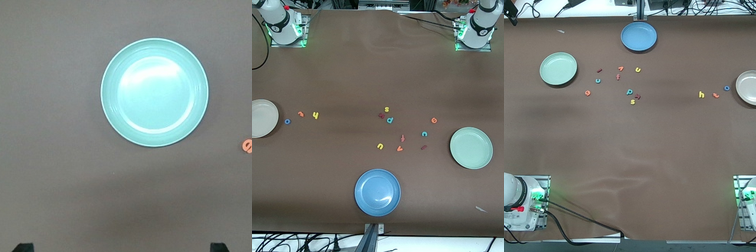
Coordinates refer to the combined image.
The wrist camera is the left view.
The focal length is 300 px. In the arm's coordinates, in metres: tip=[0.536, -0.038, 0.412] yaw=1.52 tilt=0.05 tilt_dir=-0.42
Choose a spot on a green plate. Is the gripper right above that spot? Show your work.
Green plate: at (154, 92)
Spot straight below the gripper: (140, 141)
Gap right in the picture ≈ 0.027 m
Gap up in the picture ≈ 0.092 m
Picture right, in the arm's axes = (cos(yaw), sin(yaw)) = (cos(1.52), sin(1.52)) = (0.051, 0.999)
Picture up, in the arm's axes = (-sin(yaw), cos(yaw)) = (-0.999, 0.051)
Move = gap right × picture right + gap up × picture up = 0.027 × (0.051, 0.999) + 0.092 × (-0.999, 0.051) = (-0.091, 0.032) m
Goal = tip + move = (0.536, -0.038) + (-0.091, 0.032) = (0.445, -0.006) m
Length of the move = √((-0.091)² + 0.032²) = 0.096 m
Lined up (within 0.02 m)? 0.096 ≥ 0.02, so no
